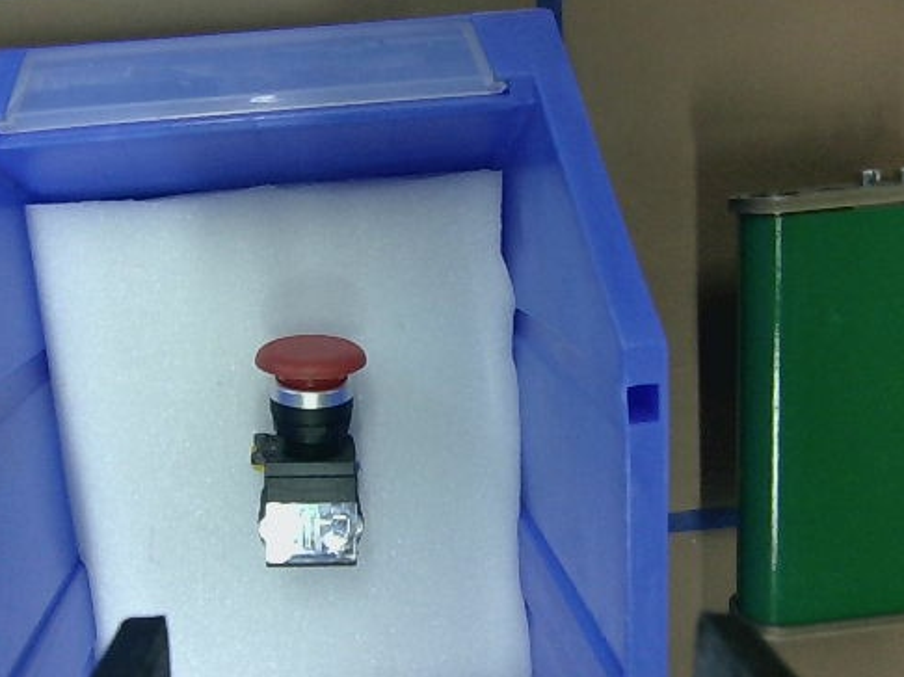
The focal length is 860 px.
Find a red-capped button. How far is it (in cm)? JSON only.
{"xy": [304, 361], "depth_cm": 28.8}
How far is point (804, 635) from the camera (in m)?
0.315
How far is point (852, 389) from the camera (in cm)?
29.8
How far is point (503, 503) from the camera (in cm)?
33.6
